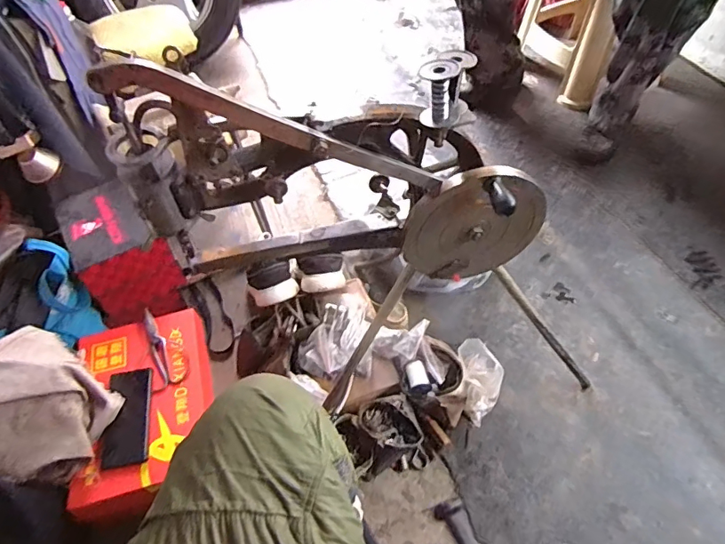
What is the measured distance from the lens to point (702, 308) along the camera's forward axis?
39.80 inches

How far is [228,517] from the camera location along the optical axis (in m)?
0.416

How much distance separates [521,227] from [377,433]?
41.0 centimetres

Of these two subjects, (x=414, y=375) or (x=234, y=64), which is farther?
(x=234, y=64)

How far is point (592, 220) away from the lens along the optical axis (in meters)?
1.149

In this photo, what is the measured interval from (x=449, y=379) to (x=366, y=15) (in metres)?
1.336

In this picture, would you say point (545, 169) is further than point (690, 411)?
Yes

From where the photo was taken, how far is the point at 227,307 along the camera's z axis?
100.4 centimetres

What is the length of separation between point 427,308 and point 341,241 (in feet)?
1.433

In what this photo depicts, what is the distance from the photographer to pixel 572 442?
2.797ft

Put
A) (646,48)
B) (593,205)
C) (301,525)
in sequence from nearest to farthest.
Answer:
1. (301,525)
2. (646,48)
3. (593,205)

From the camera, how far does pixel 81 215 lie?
864 mm

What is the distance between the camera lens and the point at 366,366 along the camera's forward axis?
0.856 meters

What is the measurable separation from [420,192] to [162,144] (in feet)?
0.903

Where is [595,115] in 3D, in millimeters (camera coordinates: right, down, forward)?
(567, -384, 1262)

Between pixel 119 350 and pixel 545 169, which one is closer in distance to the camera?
pixel 119 350

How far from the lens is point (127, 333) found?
84.3 cm

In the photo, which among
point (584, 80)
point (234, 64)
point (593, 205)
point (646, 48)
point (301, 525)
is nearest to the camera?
point (301, 525)

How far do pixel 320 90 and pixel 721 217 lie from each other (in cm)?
108.7

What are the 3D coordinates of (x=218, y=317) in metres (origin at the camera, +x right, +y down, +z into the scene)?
(-0.287, 0.091, 0.971)

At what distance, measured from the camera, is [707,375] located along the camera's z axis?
92.5cm

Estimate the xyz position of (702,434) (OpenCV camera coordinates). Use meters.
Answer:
(0.561, 0.269, 0.867)

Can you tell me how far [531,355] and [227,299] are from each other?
0.604m
